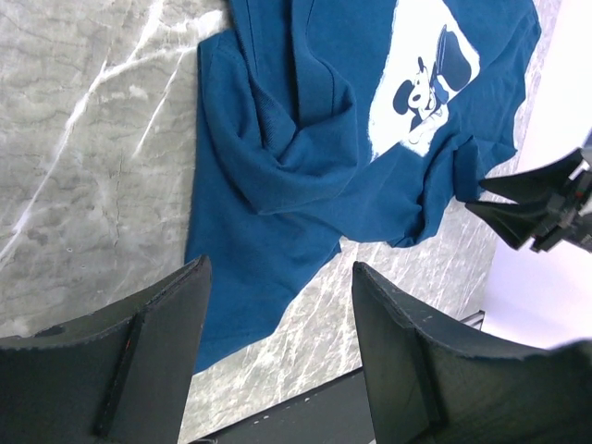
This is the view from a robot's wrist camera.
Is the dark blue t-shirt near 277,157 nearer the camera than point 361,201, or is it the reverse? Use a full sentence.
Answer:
Checking the dark blue t-shirt near 277,157 against point 361,201, the one with less depth is the dark blue t-shirt near 277,157.
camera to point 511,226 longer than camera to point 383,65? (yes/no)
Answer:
yes
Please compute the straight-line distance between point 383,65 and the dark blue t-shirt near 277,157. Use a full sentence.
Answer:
In the real scene, point 383,65 and the dark blue t-shirt near 277,157 are separated by 139 mm, point to point.
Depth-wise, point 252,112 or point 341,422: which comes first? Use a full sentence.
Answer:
Comparing point 252,112 and point 341,422, the smaller distance from the camera belongs to point 252,112.
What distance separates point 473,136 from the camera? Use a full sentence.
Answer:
Judging by eye, point 473,136 is 472 mm from the camera.
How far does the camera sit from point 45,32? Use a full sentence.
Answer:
Point 45,32 appears at a camera distance of 141 mm.
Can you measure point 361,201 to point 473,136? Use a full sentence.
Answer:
The Euclidean distance from point 361,201 to point 473,136 measures 267 mm.
